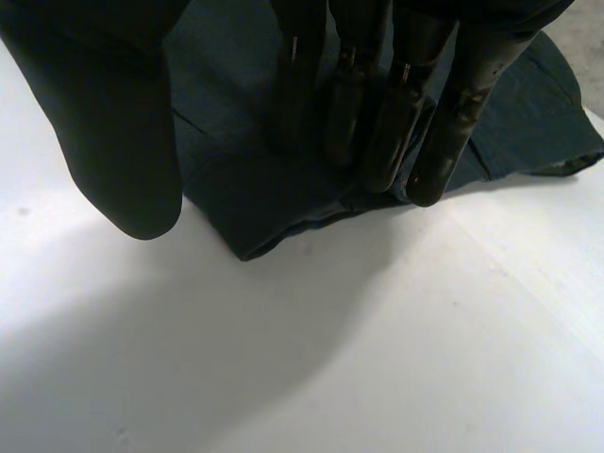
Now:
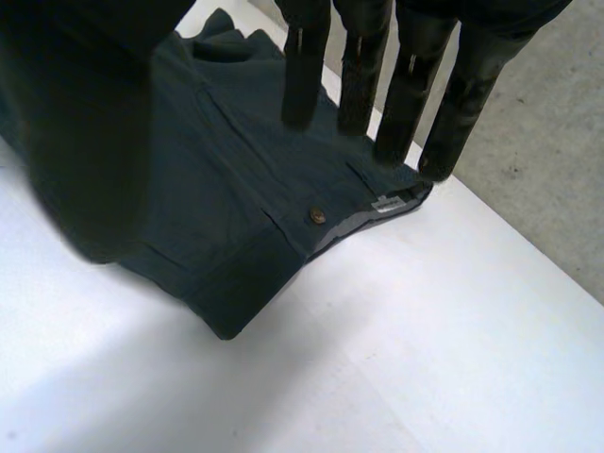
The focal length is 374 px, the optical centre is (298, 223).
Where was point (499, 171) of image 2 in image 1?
[587, 49]
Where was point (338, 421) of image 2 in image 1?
[431, 258]
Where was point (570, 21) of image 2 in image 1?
out of view
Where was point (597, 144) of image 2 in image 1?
out of view
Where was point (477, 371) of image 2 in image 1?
[585, 236]
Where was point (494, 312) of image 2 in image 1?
[594, 187]
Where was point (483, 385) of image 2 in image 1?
[595, 250]
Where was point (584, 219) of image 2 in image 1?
out of view
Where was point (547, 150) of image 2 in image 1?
out of view
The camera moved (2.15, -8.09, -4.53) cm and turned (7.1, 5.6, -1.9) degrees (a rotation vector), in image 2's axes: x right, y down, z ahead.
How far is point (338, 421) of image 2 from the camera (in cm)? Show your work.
Same point in image 1: (431, 258)
Lens distortion: small
With the camera's turn undone = (431, 258) rotated by (-7.1, -5.6, 1.9) degrees = (391, 308)
Disparity in y = 308 - 421 = -113 px
Pixels from centre = 308 - 223 = 85 px
Depth = (focal length * move down - pixels from centre * move ahead) / disparity = (374 * (-8.09) - 85 * (-4.53)) / (-113) = (-3025.66 - (-385.05)) / (-113) = -2640.61 / (-113) = 23.4 cm
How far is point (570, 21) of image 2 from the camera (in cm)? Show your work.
Same point in image 1: out of view, so can't triangulate
Estimated depth: about 56.3 cm
